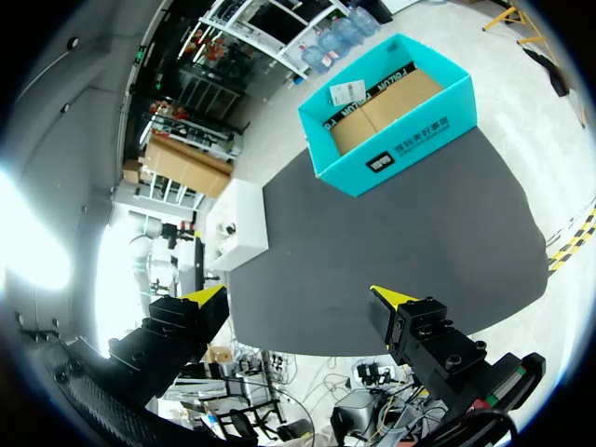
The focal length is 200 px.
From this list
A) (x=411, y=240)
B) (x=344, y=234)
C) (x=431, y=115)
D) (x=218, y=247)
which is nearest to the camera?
(x=431, y=115)

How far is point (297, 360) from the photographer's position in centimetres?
145.4

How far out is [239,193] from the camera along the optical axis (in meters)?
0.782

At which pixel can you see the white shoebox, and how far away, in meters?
(237, 219), 0.720 meters

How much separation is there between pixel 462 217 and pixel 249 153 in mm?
3227

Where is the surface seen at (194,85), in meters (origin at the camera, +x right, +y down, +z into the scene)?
(-2.498, -3.191, 3.383)

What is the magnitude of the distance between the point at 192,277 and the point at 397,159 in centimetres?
191.0

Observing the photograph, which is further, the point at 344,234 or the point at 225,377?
the point at 225,377

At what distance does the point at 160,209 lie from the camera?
14.378 feet

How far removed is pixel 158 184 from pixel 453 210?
5.595 meters

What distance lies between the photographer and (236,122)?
4.171m

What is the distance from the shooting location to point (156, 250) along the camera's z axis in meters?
3.600

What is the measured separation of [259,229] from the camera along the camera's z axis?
77.2 cm

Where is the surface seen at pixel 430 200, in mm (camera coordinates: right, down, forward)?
(288, -41, 363)

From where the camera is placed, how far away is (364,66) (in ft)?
1.339

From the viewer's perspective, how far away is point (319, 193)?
62.0 cm

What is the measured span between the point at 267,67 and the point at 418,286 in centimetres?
372.7

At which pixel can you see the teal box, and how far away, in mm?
[391, 140], 330 mm

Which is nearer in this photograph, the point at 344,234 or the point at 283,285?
the point at 344,234
